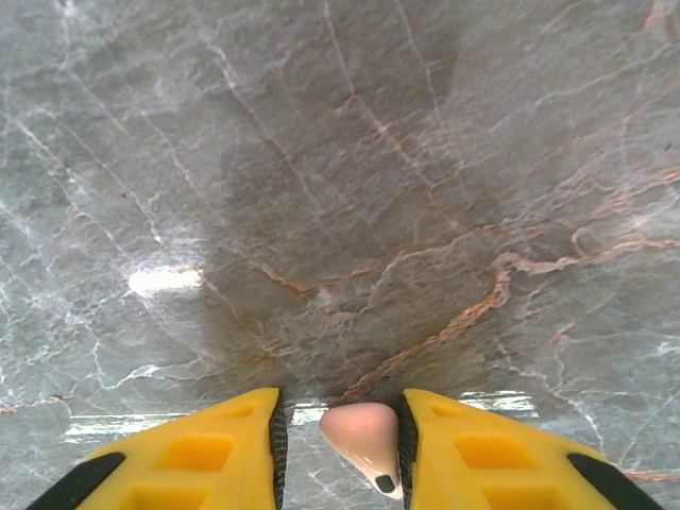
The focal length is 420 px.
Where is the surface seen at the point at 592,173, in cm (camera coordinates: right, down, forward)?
(4.1, -1.3, 6.8)

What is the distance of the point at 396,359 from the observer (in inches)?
3.38

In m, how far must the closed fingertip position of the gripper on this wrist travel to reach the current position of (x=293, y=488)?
0.031

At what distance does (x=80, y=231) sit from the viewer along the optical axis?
0.074m

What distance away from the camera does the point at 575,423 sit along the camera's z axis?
93 mm

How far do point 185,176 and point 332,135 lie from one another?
2.6cm

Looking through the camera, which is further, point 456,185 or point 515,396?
point 515,396

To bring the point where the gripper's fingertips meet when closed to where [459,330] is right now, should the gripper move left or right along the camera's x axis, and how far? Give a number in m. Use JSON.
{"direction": "right", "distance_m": 0.023}

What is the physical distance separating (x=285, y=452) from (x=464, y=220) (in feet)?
0.196

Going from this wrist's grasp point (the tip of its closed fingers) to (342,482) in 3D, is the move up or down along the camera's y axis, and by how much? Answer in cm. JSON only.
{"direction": "down", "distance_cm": 2.3}

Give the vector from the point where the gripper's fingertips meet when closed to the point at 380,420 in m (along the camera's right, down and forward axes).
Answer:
(0.007, 0.001, -0.005)

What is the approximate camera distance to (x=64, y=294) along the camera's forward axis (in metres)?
0.080

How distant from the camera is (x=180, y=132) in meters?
0.066

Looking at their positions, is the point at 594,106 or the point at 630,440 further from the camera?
the point at 630,440

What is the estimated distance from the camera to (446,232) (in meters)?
0.073

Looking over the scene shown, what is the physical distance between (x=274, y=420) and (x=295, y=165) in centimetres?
4.6

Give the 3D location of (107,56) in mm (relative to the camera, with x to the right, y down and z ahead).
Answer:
(-35, -29, 61)

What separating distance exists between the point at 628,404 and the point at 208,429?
8.8 cm

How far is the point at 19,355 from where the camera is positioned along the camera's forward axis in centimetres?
8.7

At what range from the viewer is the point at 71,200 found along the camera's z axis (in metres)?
0.071

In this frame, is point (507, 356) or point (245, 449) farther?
point (507, 356)

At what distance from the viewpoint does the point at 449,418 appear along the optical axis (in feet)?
0.247

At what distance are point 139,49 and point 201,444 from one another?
6.4 centimetres

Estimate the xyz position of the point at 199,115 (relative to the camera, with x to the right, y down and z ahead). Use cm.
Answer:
(-2.3, -2.1, 6.5)
